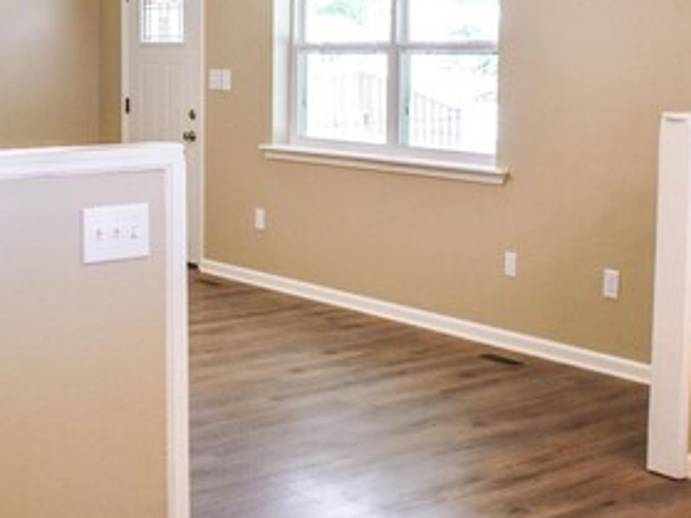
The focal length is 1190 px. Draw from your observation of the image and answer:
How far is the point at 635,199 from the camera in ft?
16.7

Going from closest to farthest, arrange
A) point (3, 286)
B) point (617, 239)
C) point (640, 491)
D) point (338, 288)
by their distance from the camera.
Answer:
point (3, 286), point (640, 491), point (617, 239), point (338, 288)

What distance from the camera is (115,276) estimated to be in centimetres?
265

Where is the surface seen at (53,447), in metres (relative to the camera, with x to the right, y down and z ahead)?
(-0.64, 0.41, 2.61)

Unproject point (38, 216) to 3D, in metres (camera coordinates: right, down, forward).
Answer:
(-0.65, -0.09, 2.51)

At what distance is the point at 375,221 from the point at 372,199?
0.38 feet

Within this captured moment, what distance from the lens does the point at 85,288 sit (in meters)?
2.61

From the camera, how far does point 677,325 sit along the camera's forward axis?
4.00 m

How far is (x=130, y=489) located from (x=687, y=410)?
2.07 meters

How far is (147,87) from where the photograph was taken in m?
7.82

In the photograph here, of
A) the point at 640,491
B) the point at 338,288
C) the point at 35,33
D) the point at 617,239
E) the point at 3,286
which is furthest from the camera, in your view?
the point at 35,33

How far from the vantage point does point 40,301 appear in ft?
8.34

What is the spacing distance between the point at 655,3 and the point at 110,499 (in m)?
3.29

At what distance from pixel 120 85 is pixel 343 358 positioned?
137 inches

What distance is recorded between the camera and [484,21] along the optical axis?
5.68 meters

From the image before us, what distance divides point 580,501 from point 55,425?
1.89 metres

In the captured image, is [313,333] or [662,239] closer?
[662,239]

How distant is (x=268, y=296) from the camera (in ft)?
22.0

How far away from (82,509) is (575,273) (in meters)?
3.16

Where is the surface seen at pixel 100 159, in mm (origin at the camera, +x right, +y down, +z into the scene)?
(-537, -217, 2573)

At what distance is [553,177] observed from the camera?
5.39m

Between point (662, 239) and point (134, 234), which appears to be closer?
point (134, 234)

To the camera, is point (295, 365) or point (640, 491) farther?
point (295, 365)
